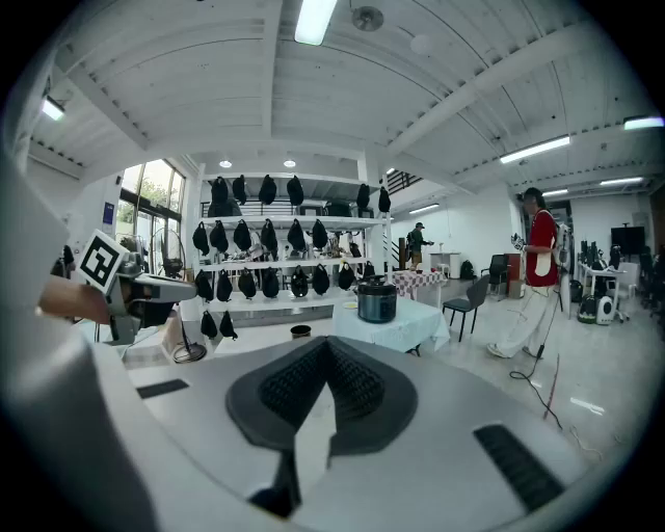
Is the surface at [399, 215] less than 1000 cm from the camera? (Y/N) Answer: Y.
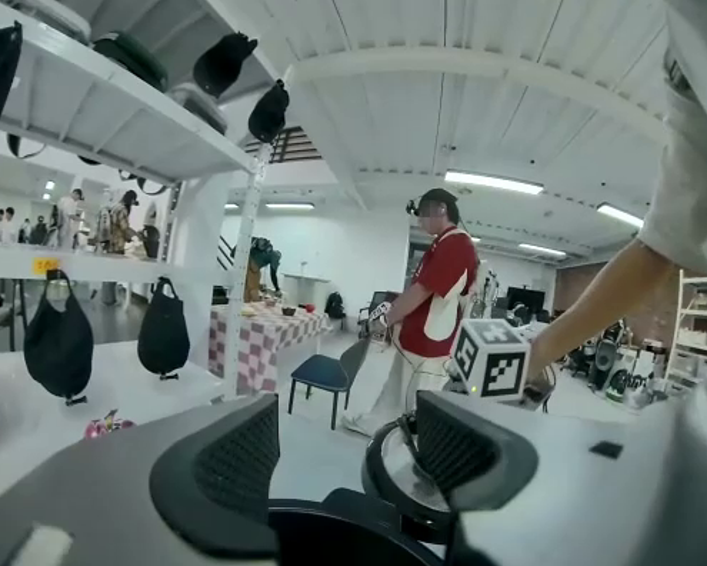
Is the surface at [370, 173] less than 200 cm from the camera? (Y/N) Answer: N.
